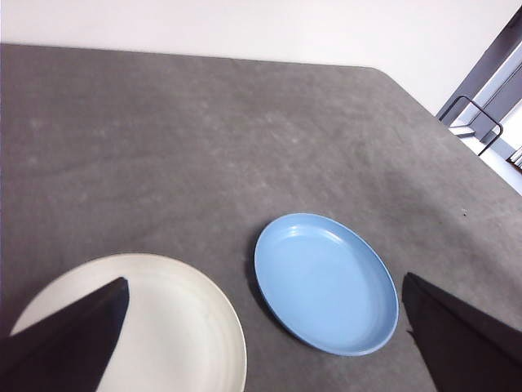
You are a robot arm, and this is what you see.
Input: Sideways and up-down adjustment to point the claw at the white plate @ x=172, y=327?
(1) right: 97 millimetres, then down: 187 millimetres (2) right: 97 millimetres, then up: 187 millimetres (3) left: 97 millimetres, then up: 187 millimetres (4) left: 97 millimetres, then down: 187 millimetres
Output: (4)
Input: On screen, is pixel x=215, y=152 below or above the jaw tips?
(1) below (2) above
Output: (2)
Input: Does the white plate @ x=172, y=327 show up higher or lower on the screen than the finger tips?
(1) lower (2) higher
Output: (1)
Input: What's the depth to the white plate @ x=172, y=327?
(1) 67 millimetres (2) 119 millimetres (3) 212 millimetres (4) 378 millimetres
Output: (4)
